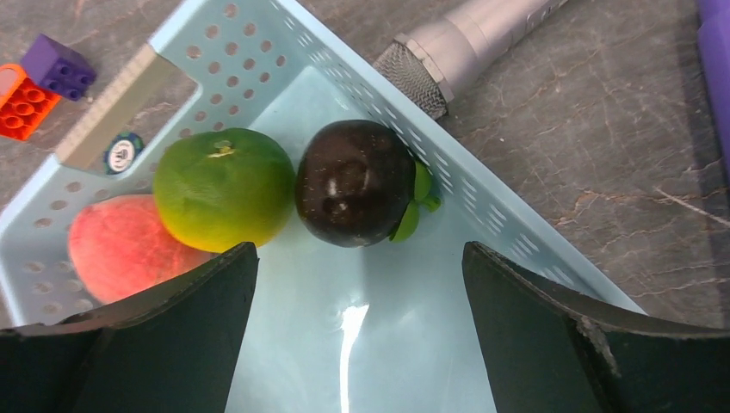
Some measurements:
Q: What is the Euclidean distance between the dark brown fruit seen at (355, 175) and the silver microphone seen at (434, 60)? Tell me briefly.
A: Just about 6.8cm.
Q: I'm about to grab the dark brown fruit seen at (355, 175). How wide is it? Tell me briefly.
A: The dark brown fruit seen at (355, 175): about 5.5cm.
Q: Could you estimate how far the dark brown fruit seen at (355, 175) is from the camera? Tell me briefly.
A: Close to 16.5cm.
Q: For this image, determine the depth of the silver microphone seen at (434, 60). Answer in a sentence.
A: Its depth is about 17.7cm.
